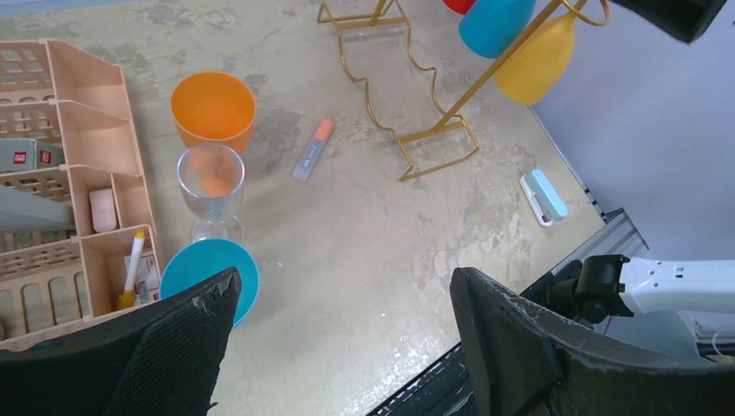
Ignoring sideways offset, the blue bowl @ (212,255) is ahead of the fingertips along the gripper's axis by 0.123 metres.
The left/right displacement of the blue bowl @ (212,255) relative to the tool tip is 0.142 metres to the left.
